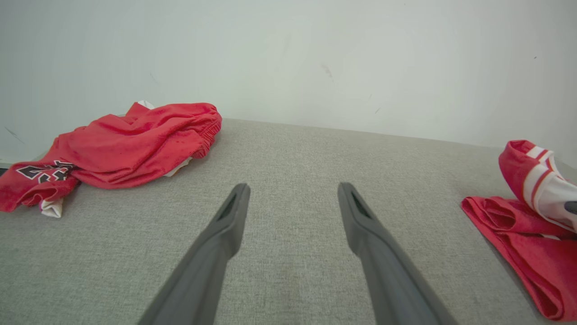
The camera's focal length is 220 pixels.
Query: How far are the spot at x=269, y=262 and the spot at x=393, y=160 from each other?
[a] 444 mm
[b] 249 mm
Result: [b]
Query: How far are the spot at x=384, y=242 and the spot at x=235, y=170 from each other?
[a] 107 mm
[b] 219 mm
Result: [b]
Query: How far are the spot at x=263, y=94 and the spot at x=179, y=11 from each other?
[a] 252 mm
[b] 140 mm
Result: [a]
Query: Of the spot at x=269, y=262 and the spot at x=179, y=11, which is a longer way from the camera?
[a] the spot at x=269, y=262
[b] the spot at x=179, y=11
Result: [b]
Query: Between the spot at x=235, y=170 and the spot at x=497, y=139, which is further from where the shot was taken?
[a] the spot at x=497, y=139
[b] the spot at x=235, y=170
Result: [a]
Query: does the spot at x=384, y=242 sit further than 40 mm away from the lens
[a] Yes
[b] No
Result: [a]
